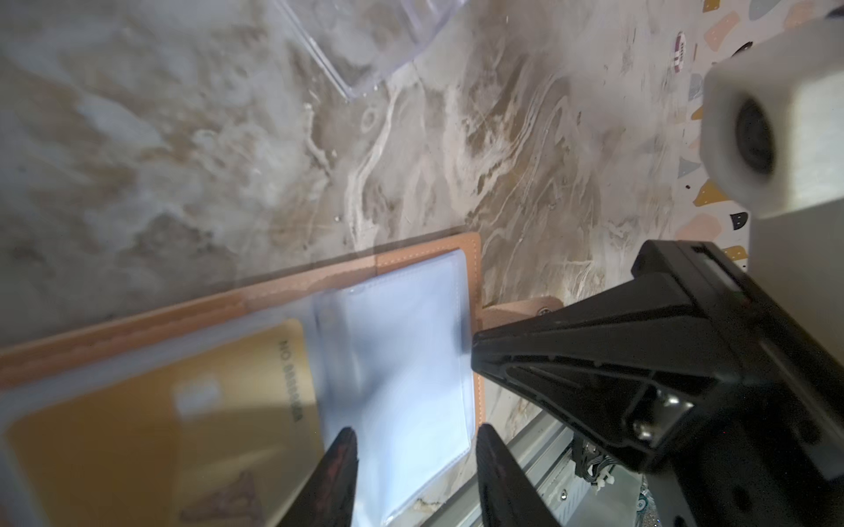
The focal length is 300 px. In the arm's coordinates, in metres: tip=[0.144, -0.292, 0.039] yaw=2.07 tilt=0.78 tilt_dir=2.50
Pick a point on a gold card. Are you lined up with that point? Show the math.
Gold card: at (183, 434)
Going straight down, the gripper lands at: (371, 413)
Gap right in the image ≈ -0.054 m
Gap up in the image ≈ 0.019 m (measured parallel to the ground, though from here the point appears below the landing spot)
Image right, in the arm's axes = (cos(yaw), sin(yaw)) = (cos(2.07), sin(2.07)) = (-0.479, 0.878)
Image up, in the arm's axes = (-sin(yaw), cos(yaw)) = (-0.878, -0.479)
Move = gap right * image right + gap up * image up = -0.054 * (-0.479, 0.878) + 0.019 * (-0.878, -0.479) = (0.009, -0.057) m
Goal = tip + move = (0.144, -0.292) + (0.009, -0.057) = (0.153, -0.349) m
Length of the move = sqrt(0.009^2 + (-0.057)^2) = 0.058 m
Lined up (within 0.02 m)? 0.058 >= 0.02, so no
